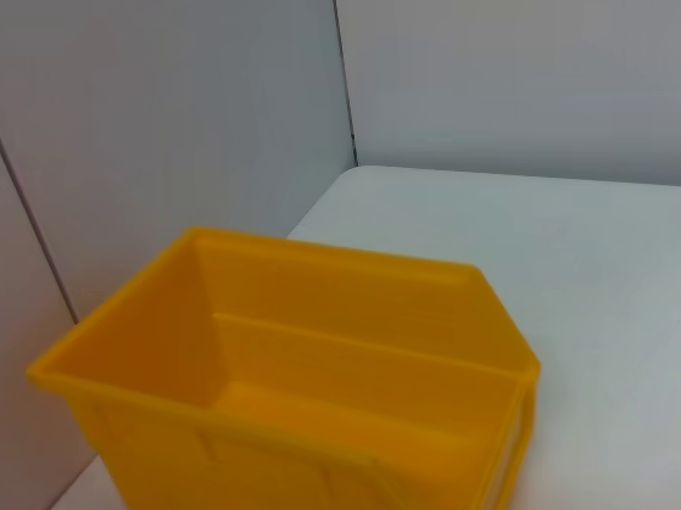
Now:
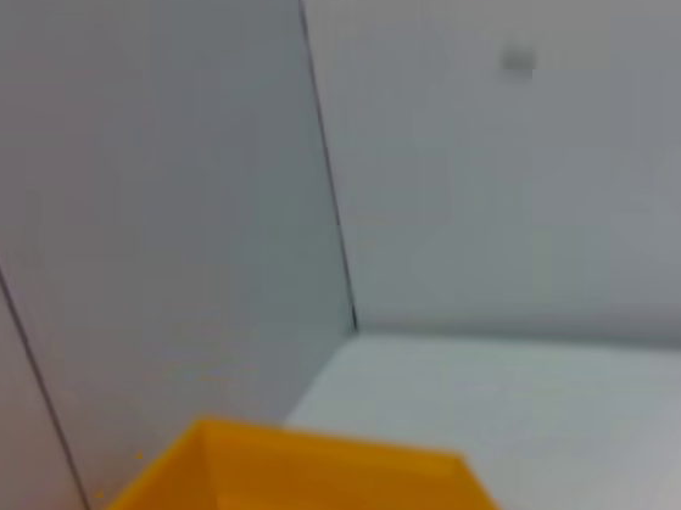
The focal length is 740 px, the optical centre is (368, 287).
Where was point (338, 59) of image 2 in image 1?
out of view
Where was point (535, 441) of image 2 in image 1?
[543, 271]
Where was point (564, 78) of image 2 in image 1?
out of view
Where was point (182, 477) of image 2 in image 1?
[174, 285]
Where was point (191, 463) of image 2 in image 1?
[184, 271]
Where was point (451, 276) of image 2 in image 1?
[460, 103]
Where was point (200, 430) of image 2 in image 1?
[192, 238]
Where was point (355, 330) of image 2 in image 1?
[353, 162]
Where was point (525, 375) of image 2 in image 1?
[534, 208]
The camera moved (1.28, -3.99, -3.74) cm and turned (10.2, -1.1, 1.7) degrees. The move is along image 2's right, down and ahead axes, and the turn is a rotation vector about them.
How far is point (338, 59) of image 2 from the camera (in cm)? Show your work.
Same point in image 1: out of view, so can't triangulate
Depth ≈ 70.7 cm
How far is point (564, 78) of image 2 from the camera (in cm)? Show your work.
Same point in image 1: out of view, so can't triangulate
Depth ≈ 65.4 cm
